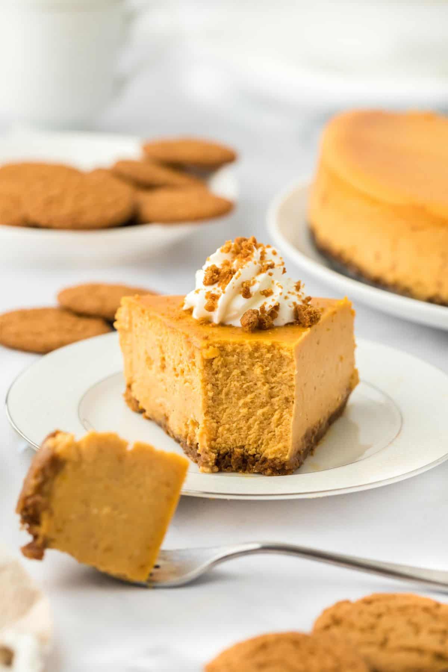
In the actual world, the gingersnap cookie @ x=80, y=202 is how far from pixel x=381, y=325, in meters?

Best guess: 0.162 m.

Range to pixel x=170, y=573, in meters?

Estimated at 0.382 m.

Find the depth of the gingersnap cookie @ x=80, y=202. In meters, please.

0.630 m, roughly.

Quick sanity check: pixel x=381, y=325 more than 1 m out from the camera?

Nope.

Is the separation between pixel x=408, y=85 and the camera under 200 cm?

Yep.

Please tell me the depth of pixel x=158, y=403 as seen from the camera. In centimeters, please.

It's about 46.2 cm away.

